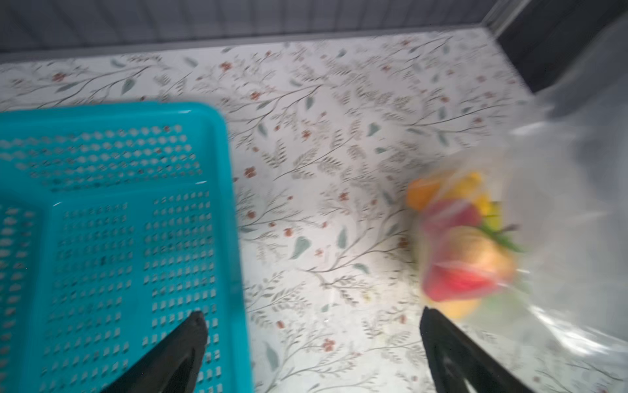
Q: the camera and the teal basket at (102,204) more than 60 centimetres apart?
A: No
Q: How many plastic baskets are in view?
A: Just one
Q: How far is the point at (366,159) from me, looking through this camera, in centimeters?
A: About 35.9 centimetres
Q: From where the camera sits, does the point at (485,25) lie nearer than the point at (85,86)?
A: No
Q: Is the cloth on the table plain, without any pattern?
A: No, it has a pattern of leafy branches.
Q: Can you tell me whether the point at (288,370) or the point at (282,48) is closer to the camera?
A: The point at (288,370)
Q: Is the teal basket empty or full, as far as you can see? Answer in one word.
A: Empty
